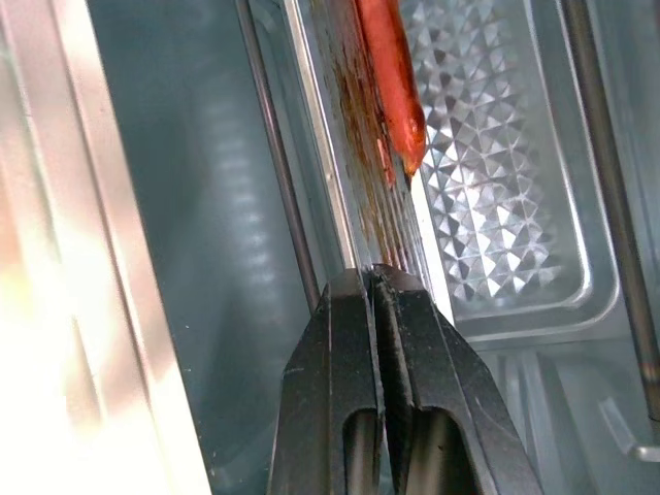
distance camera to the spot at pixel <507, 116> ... 27.0 cm.
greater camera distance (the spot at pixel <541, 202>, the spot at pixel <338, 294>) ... The spot at pixel <541, 202>.
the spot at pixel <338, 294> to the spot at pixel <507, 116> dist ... 24.5 cm.
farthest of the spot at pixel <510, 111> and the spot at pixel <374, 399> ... The spot at pixel <510, 111>.
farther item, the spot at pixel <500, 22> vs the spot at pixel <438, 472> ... The spot at pixel <500, 22>.
